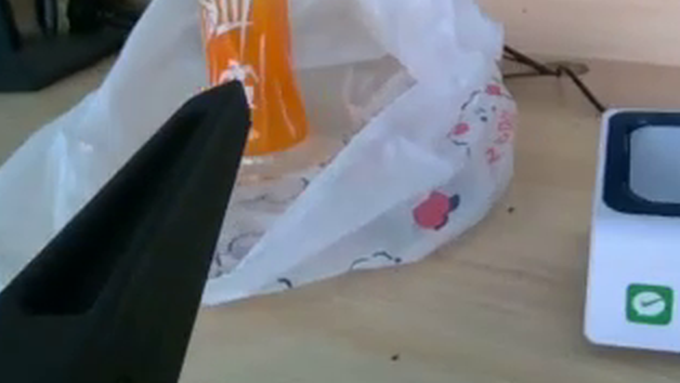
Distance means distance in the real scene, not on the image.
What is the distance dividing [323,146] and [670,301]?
0.283 m

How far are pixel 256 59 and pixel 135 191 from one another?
0.364 m

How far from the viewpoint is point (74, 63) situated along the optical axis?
0.779m

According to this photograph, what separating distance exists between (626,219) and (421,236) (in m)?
0.119

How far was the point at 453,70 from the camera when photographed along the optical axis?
0.383m

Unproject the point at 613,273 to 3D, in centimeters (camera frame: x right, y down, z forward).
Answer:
(10.6, 3.2, 26.5)

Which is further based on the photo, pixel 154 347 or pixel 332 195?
pixel 332 195

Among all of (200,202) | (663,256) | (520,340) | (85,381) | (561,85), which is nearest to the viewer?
(85,381)

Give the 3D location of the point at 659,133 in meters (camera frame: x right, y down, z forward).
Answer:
(0.150, -0.027, 0.314)

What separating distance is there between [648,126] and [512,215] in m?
0.098

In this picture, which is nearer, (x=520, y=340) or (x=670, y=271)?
(x=670, y=271)

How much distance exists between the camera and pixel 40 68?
0.769 m

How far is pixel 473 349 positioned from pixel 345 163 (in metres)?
0.108

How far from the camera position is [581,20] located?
0.626 metres

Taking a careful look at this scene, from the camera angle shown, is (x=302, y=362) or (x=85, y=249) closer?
(x=85, y=249)

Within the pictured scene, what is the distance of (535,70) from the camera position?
0.624 m

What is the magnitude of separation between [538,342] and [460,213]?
0.092 metres

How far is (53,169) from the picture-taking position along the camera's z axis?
1.385 feet

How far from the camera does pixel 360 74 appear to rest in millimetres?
553

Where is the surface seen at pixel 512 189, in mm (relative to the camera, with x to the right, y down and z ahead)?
(103, -1, 418)

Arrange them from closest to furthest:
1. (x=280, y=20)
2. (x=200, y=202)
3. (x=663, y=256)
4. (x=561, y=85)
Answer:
(x=200, y=202) → (x=663, y=256) → (x=280, y=20) → (x=561, y=85)

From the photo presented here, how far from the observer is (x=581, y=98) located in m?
0.545

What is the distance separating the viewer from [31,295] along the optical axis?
0.085 metres
